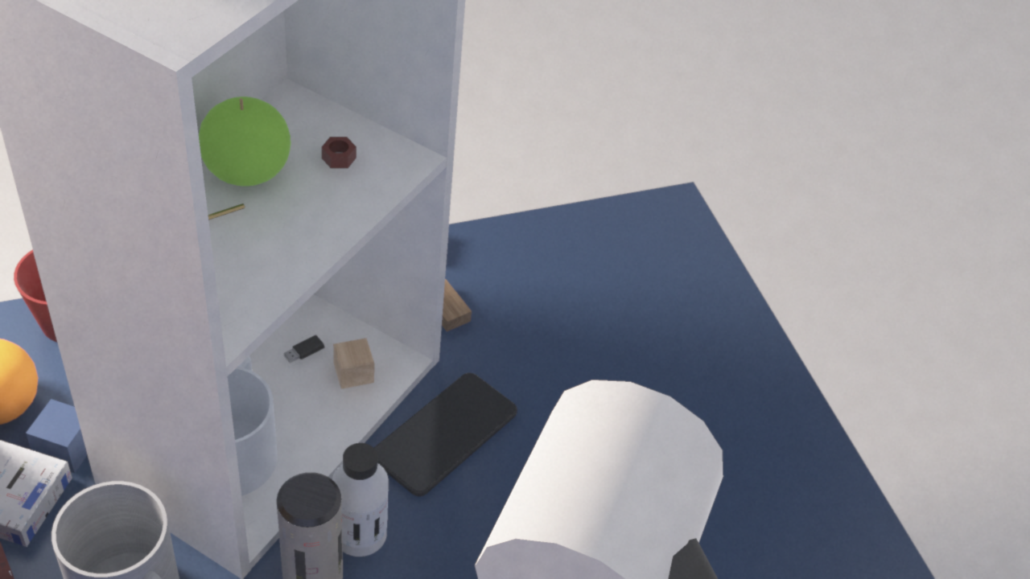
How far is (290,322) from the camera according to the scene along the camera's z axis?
1344mm

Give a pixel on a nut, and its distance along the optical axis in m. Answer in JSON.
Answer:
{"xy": [339, 146], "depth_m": 1.110}

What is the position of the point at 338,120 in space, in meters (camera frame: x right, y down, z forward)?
(-0.157, -0.150, 1.142)

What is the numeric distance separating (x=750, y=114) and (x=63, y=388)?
1.764 meters

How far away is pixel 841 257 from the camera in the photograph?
243.1cm

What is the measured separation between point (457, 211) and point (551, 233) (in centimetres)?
95.3

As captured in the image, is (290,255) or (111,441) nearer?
(290,255)

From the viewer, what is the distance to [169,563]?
1076 millimetres

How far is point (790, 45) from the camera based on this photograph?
2873 mm

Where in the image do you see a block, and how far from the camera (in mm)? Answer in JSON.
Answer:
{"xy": [58, 434], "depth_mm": 1188}

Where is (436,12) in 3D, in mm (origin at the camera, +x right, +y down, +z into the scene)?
(-62, -220, 1021)

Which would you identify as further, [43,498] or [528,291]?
[528,291]

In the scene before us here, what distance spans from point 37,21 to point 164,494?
0.491 metres

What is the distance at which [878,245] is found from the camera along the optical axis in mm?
2462

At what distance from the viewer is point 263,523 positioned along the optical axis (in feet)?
3.872

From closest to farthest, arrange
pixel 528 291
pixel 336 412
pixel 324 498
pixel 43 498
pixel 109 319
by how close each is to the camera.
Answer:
pixel 109 319 < pixel 324 498 < pixel 43 498 < pixel 336 412 < pixel 528 291

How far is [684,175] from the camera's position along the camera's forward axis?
100.30 inches

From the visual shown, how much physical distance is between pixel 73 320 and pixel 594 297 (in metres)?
0.598

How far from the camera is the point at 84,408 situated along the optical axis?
3.639ft
